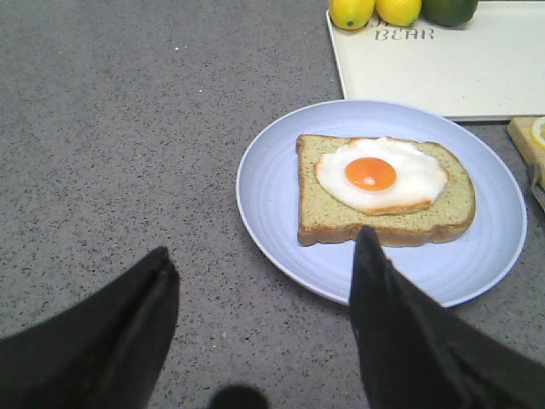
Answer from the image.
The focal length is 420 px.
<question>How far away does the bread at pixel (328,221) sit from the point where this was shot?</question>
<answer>~0.326 m</answer>
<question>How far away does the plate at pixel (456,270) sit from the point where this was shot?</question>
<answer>~0.315 m</answer>
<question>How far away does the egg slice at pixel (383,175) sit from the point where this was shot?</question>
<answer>~0.342 m</answer>
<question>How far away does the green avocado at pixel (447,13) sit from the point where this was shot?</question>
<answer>~0.553 m</answer>
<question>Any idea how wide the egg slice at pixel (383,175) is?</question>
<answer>~0.107 m</answer>
